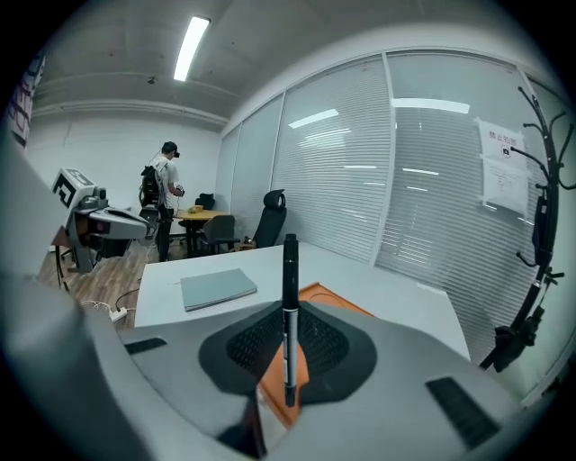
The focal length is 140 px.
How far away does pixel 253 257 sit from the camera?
68.4cm

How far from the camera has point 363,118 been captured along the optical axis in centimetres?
69.3

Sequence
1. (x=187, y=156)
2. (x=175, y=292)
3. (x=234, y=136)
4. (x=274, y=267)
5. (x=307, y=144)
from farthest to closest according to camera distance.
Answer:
1. (x=187, y=156)
2. (x=234, y=136)
3. (x=307, y=144)
4. (x=274, y=267)
5. (x=175, y=292)

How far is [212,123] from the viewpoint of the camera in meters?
2.48

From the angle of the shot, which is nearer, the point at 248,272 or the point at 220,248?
the point at 248,272

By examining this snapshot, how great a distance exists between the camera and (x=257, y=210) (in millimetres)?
1612

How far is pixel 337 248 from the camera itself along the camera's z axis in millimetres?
922

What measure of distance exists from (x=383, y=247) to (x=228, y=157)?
9.391 ft

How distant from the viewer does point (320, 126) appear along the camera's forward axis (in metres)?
0.93

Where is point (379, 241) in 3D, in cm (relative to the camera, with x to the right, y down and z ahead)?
(52.6, 4.5, 71.9)

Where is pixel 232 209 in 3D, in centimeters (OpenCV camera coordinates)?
(-96.9, -41.7, 217.3)

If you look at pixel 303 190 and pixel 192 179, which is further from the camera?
pixel 192 179

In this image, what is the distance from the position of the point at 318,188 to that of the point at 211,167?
3.06 m

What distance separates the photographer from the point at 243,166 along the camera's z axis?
6.085ft

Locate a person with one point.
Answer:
[166,194]

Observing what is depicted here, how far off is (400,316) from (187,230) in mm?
2494

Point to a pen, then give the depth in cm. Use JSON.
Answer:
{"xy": [290, 296], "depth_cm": 9.8}

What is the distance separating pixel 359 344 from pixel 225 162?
3.13 m

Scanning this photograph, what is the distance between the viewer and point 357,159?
30.34 inches
